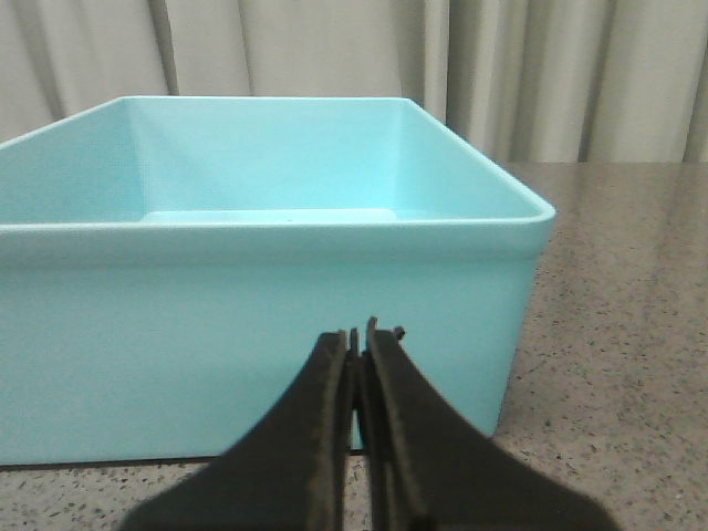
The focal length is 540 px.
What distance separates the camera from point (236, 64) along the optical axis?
0.610 m

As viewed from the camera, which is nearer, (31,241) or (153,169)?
(31,241)

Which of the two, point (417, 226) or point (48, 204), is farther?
point (48, 204)

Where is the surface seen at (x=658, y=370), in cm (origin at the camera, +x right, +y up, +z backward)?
(15.2, -6.5, -27.5)

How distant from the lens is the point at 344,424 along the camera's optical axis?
10.1 cm

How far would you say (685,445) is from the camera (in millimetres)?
226

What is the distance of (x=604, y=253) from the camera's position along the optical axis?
1.357 ft

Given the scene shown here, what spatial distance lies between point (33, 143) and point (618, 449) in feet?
1.058

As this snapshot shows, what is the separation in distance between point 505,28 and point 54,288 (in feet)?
1.982

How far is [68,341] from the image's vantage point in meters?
0.182

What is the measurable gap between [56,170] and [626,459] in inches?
12.88

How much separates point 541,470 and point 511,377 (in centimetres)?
5.9

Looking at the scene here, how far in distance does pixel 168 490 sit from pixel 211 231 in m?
0.114

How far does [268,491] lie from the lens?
61 mm

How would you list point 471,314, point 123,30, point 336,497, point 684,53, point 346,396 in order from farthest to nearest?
point 684,53 > point 123,30 > point 471,314 > point 346,396 > point 336,497

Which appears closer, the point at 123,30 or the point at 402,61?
the point at 123,30

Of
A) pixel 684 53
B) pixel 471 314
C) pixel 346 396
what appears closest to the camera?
pixel 346 396

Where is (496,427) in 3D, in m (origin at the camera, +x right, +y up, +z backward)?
(0.058, -0.077, -0.225)

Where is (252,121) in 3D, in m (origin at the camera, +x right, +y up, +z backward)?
(-0.085, 0.100, -0.453)

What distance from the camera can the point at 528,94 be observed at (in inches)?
27.20

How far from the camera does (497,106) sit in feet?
2.224

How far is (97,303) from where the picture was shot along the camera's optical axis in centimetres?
17.6

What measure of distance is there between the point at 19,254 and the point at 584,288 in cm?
31.9
